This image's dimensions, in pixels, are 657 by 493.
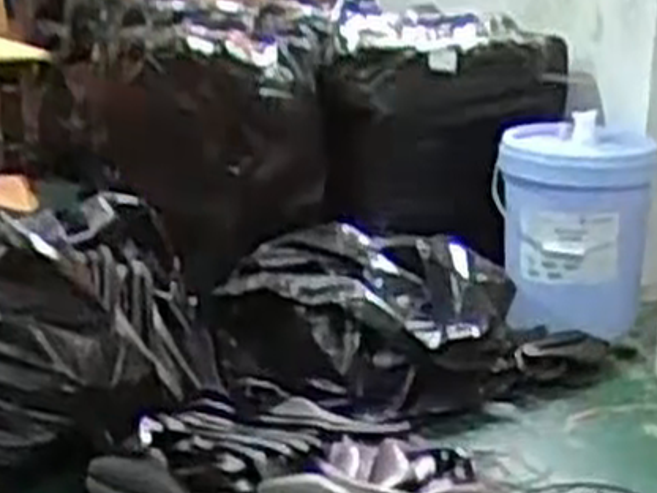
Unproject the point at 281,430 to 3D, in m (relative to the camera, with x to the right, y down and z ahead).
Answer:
(-0.059, 0.237, 1.619)

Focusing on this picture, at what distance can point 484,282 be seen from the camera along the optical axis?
2031mm

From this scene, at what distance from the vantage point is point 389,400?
186.2 cm

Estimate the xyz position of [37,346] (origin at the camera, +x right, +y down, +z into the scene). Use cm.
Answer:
(-35.6, 12.6, 159.7)

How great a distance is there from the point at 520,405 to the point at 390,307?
0.254 m

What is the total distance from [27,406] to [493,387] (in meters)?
0.704

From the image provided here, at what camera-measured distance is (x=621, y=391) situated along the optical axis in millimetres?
1978

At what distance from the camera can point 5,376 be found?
1.599 meters

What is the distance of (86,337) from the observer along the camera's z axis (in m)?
1.590

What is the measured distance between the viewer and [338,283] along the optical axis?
1.942 m

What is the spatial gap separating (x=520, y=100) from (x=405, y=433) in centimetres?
76.1

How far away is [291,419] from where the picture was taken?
1657mm

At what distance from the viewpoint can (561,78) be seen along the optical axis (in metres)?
2.149

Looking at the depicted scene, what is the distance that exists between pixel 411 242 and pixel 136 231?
413mm

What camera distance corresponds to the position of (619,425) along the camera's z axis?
6.163 ft

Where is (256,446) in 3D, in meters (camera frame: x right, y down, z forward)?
(-0.089, 0.251, 1.580)

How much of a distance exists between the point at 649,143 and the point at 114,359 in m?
1.193
